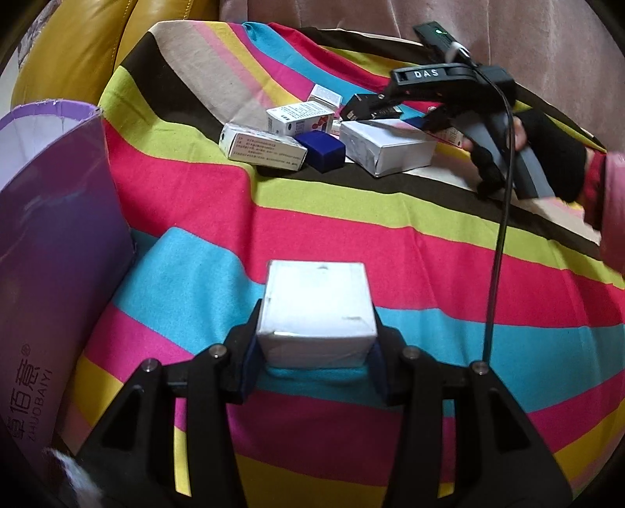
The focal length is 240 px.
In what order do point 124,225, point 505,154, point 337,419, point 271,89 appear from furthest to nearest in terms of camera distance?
point 271,89 → point 505,154 → point 124,225 → point 337,419

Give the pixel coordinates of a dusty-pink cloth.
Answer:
(508, 35)

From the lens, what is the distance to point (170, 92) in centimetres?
14.5

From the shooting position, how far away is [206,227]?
137 millimetres

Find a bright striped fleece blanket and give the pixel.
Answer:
(351, 234)

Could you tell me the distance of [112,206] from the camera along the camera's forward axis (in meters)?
0.097

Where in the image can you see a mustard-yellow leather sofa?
(74,54)

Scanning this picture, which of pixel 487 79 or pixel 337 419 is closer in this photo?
pixel 337 419

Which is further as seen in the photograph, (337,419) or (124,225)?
(124,225)

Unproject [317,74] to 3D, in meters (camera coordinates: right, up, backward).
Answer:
(0.003, 0.251, -0.279)

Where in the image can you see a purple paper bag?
(51,242)

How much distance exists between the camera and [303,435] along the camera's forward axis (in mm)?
84

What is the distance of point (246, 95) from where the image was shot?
205 mm

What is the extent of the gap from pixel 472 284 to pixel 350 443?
0.124m

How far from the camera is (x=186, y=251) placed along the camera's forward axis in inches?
4.96

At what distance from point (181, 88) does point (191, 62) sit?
0.033 meters

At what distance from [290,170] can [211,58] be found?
0.152 meters

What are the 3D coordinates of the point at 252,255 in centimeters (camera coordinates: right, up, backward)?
(-3.7, -0.4, -13.8)

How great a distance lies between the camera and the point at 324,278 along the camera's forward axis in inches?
4.36

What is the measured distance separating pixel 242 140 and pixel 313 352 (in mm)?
147

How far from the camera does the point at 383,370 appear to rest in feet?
0.246
